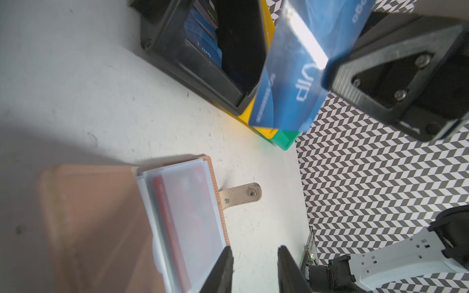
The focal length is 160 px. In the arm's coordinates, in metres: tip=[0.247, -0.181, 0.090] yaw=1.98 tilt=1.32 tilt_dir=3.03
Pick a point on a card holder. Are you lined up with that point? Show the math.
Card holder: at (88, 215)
Spot straight below the gripper: (161, 250)
Gap right in the picture ~ -0.052 m
Gap up in the picture ~ 0.014 m
Picture right, in the arm's axes = (cos(yaw), sin(yaw)) = (cos(1.98), sin(1.98)) = (-0.398, 0.917)
Picture up, in the arm's axes = (-sin(yaw), cos(yaw)) = (-0.917, -0.398)
Move = gap right * picture right + gap up * picture up = -0.052 * (-0.398, 0.917) + 0.014 * (-0.917, -0.398) = (0.008, -0.053) m
Goal = tip + move = (0.247, -0.181) + (0.008, -0.053) = (0.255, -0.234) m
Length of the move = sqrt(0.008**2 + (-0.053)**2) = 0.054 m
Lined up (within 0.02 m)? 0.054 >= 0.02, so no
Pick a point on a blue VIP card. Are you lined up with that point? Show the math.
Blue VIP card: at (286, 83)
Spot straight below the gripper: (161, 250)
Gap right in the picture ~ -0.026 m, ignoring height (the point only appears right of the landing spot because of the viewpoint)
Gap up in the picture ~ 0.082 m
Picture right, in the arm's axes = (cos(yaw), sin(yaw)) = (cos(1.98), sin(1.98)) = (-0.398, 0.917)
Picture up, in the arm's axes = (-sin(yaw), cos(yaw)) = (-0.917, -0.398)
Move = gap right * picture right + gap up * picture up = -0.026 * (-0.398, 0.917) + 0.082 * (-0.917, -0.398) = (-0.065, -0.056) m
Goal = tip + move = (0.247, -0.181) + (-0.065, -0.056) = (0.182, -0.237) m
Length of the move = sqrt((-0.065)**2 + (-0.056)**2) = 0.086 m
Lined up (within 0.02 m)? 0.086 >= 0.02, so no
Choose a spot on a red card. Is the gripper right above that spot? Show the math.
Red card: at (177, 215)
Spot straight below the gripper: (161, 250)
Gap right in the picture ~ 0.006 m
Gap up in the picture ~ 0.024 m
Picture right, in the arm's axes = (cos(yaw), sin(yaw)) = (cos(1.98), sin(1.98)) = (-0.398, 0.917)
Picture up, in the arm's axes = (-sin(yaw), cos(yaw)) = (-0.917, -0.398)
Move = gap right * picture right + gap up * picture up = 0.006 * (-0.398, 0.917) + 0.024 * (-0.917, -0.398) = (-0.024, -0.004) m
Goal = tip + move = (0.247, -0.181) + (-0.024, -0.004) = (0.223, -0.185) m
Length of the move = sqrt((-0.024)**2 + (-0.004)**2) = 0.024 m
Lined up (within 0.02 m)? 0.024 >= 0.02, so no
